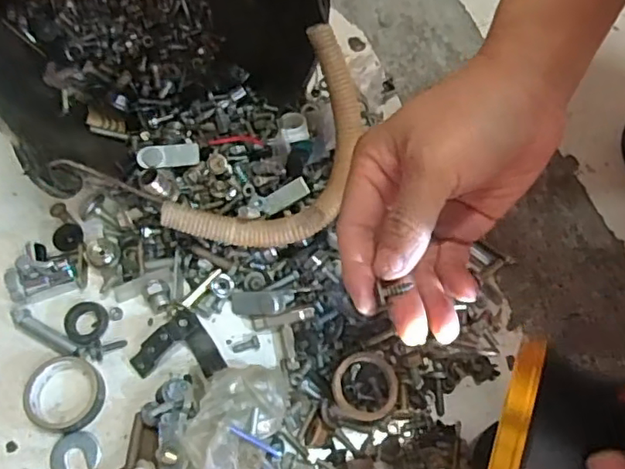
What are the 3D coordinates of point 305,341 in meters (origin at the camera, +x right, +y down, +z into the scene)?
(-0.005, 0.082, 0.444)

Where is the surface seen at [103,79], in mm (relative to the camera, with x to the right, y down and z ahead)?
(-188, -139, 522)

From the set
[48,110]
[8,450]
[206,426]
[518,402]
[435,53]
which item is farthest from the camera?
[435,53]

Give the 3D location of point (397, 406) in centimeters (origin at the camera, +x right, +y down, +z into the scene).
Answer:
(6.2, 12.5, 42.3)

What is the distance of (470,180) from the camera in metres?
0.270

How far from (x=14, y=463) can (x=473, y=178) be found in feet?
1.242

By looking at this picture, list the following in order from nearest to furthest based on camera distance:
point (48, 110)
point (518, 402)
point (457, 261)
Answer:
point (518, 402)
point (457, 261)
point (48, 110)

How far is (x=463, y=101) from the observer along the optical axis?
26.8 cm

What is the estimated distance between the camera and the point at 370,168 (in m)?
0.295

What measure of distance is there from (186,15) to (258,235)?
0.243 meters

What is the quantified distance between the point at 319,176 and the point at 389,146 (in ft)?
0.697

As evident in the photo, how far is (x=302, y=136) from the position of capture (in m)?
0.477

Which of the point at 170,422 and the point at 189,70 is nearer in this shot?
the point at 170,422

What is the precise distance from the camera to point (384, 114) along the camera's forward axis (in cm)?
56.3

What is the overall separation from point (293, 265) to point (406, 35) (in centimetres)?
30.0

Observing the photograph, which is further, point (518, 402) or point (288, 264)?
point (288, 264)

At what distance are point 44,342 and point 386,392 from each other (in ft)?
0.878

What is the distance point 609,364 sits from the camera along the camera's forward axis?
0.457 meters

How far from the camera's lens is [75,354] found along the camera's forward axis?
44.5 cm

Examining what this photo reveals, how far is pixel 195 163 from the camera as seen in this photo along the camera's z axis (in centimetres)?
47.5

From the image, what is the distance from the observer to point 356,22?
0.616m

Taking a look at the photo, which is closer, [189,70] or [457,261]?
[457,261]

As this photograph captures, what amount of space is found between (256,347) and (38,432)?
17.1 cm
